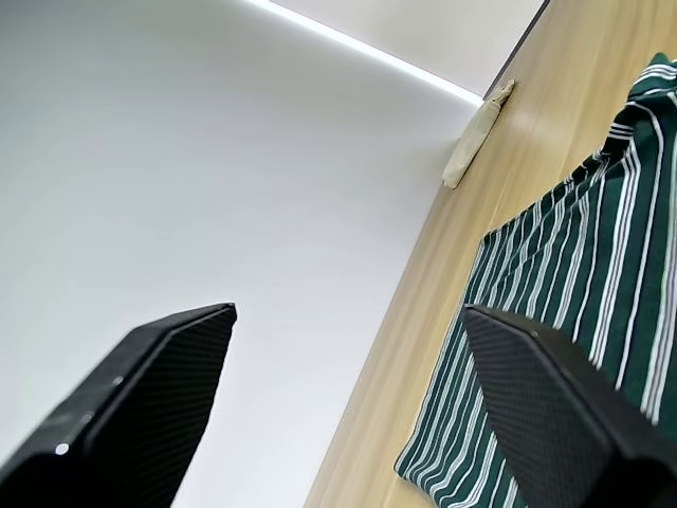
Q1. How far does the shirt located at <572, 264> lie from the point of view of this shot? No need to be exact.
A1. 22 centimeters

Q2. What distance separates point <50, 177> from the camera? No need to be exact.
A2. 67 centimeters

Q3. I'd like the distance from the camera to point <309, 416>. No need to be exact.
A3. 64 centimeters

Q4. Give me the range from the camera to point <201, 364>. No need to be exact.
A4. 8 centimeters

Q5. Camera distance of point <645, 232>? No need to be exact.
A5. 18 centimeters

